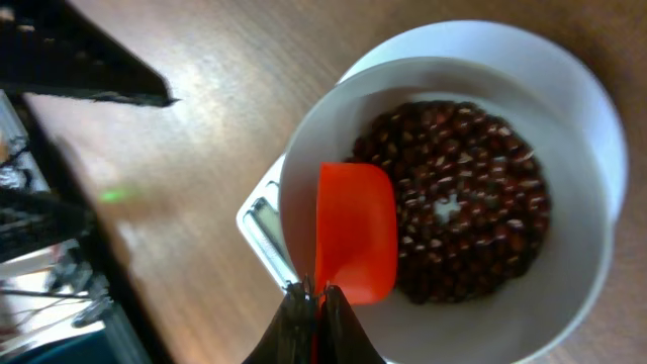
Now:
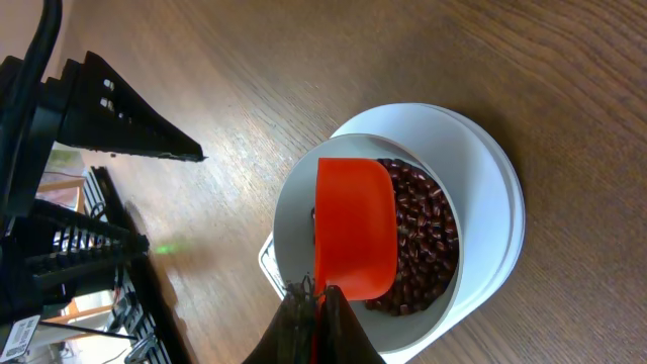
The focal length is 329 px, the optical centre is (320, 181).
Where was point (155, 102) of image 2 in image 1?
[84, 4]
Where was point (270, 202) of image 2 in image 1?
[252, 149]
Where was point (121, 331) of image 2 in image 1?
[65, 290]
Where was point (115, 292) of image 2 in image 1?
[53, 248]
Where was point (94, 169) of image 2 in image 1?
[8, 93]
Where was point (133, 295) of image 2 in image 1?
[78, 252]
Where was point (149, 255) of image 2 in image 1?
[92, 204]
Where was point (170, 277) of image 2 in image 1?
[122, 231]
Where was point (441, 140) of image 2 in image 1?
[533, 80]
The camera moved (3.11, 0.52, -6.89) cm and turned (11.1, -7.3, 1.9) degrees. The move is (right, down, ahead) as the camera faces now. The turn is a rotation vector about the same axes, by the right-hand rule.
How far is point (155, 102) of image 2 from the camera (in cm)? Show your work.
In image 1: (84, 4)
Lens distortion: small
Corrected for the turn = (84, 4) rotated by (-11.1, 7.3, -1.9) degrees = (153, 95)
Parallax in y = 95 - 102 = -7 px, too small to triangulate
Depth by eye ≈ 48.8 cm
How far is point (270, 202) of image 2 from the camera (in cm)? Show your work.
In image 1: (252, 149)
Lens distortion: small
Corrected for the turn = (252, 149) rotated by (-11.1, 7.3, -1.9) degrees = (295, 215)
Parallax in x = 295 - 270 = 25 px
Pixels from centre = 295 - 320 = -25 px
Depth = (focal length * move right - pixels from centre * move ahead) / parallax = (329 * 3.11 - (-25) * (-6.89)) / 25 = (1023.19 - 172.25) / 25 = 850.94 / 25 = 34.0 cm
